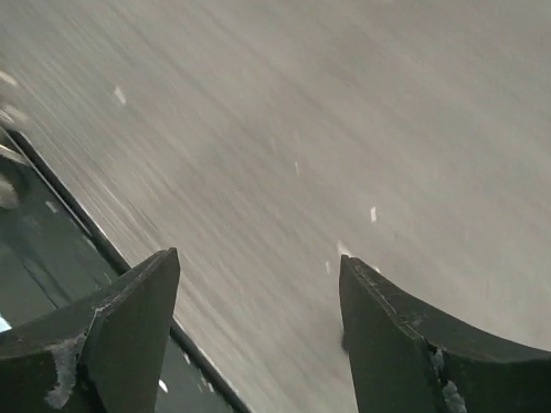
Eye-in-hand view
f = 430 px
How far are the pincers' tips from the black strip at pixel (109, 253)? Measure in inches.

11.1

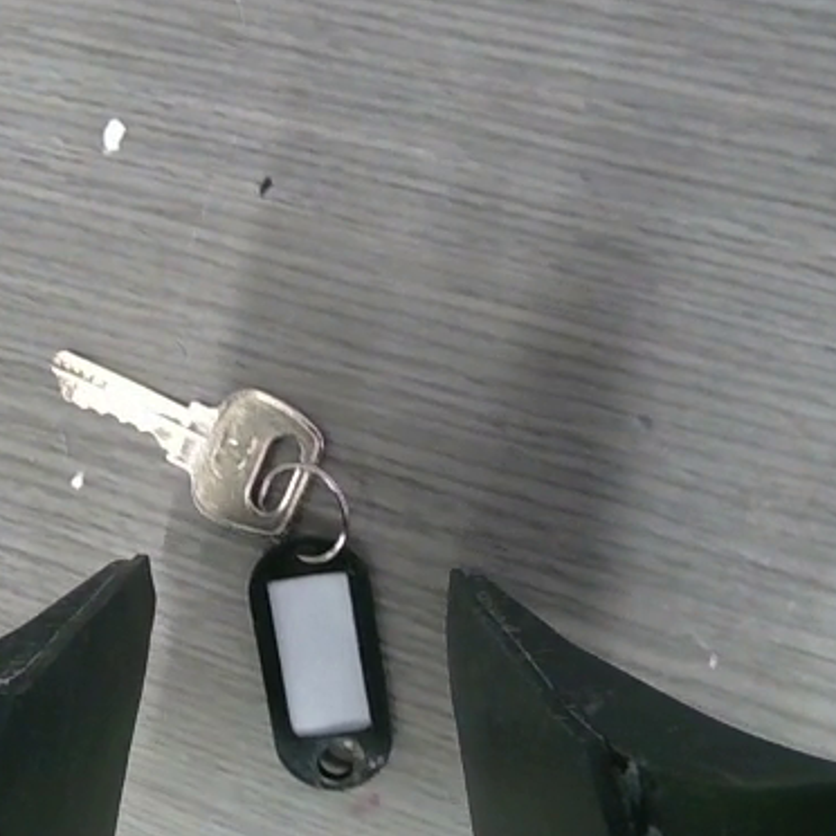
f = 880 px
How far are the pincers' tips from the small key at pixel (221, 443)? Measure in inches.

1.2

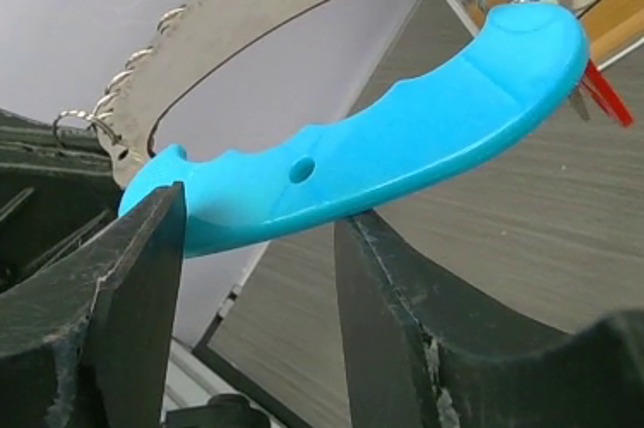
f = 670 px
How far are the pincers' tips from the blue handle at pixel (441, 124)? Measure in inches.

1.9

